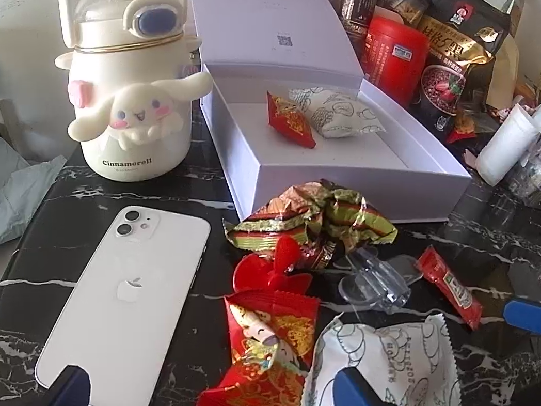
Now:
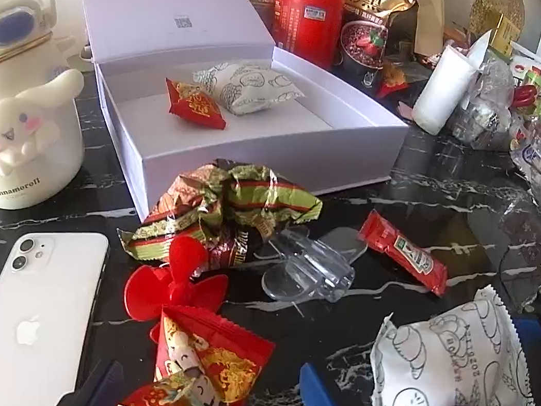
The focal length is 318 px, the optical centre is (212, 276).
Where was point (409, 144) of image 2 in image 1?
[469, 191]
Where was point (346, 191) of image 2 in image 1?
[410, 224]
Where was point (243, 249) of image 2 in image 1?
[328, 256]
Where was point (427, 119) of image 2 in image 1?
[488, 170]
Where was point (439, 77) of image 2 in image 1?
[505, 133]
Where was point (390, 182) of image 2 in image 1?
[447, 223]
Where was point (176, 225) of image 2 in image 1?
[282, 226]
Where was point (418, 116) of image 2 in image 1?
[480, 166]
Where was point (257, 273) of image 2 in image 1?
[330, 279]
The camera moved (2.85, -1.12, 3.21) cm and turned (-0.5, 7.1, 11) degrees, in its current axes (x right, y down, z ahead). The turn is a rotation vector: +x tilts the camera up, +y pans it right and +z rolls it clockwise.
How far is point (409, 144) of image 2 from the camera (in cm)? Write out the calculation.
Same point in image 1: (469, 191)
Lens distortion: too large to triangulate
Depth by eye ≈ 30.6 cm
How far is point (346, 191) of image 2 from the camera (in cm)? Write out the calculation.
Same point in image 1: (410, 224)
Lens distortion: too large to triangulate
Depth by eye ≈ 23.8 cm
